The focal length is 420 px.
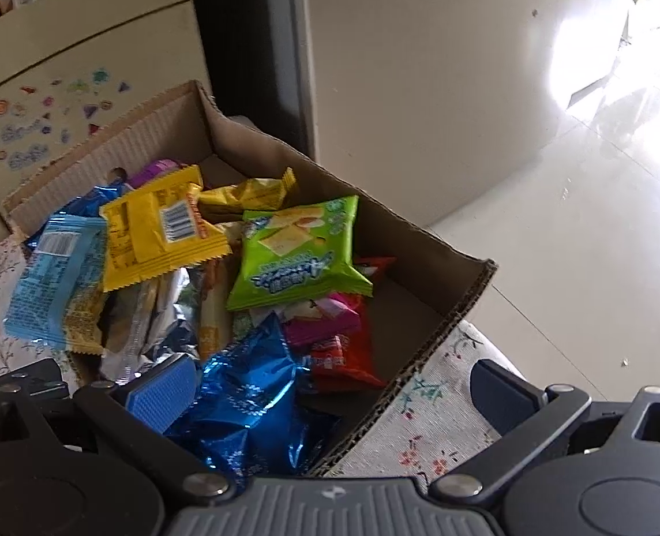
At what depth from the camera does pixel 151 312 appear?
20.1cm

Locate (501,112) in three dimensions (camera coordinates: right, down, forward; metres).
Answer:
(0.257, -0.232, 0.563)

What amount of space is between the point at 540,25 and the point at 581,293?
429mm

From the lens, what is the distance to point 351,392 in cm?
23.6

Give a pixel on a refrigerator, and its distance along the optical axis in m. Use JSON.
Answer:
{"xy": [433, 38], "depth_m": 0.394}

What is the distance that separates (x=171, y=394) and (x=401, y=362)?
170 mm

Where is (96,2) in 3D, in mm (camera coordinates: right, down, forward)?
(-208, -233, 274)

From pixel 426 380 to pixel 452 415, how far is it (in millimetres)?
28

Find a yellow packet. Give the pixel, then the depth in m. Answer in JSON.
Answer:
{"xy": [155, 229], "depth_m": 0.210}

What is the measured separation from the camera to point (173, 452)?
64 mm

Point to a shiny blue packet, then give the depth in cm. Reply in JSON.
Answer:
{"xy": [247, 409], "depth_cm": 17.2}

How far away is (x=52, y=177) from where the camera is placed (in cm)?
27.7

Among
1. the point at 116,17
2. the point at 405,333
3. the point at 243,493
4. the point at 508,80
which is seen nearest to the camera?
the point at 243,493

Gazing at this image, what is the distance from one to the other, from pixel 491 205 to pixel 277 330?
0.629 meters

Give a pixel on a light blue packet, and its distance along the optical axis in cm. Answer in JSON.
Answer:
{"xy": [55, 282], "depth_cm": 21.5}

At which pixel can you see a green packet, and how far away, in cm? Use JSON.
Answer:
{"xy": [297, 252], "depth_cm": 21.8}

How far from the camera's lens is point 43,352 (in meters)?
0.274

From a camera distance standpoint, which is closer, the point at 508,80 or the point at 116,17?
the point at 116,17

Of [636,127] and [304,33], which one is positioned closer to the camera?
[304,33]

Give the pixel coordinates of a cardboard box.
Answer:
(461, 304)

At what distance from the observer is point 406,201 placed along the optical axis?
0.586 meters

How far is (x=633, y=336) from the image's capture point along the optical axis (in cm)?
55.6

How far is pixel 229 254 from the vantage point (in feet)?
0.768
